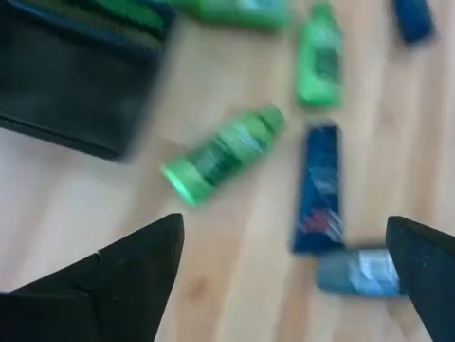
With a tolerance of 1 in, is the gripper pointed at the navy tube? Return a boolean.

false

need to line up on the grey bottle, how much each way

right by 2.8 in, down by 3.9 in

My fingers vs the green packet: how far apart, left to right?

left by 1.5 in

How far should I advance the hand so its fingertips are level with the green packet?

approx. 4.8 in

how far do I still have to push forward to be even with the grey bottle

approx. 4.1 in

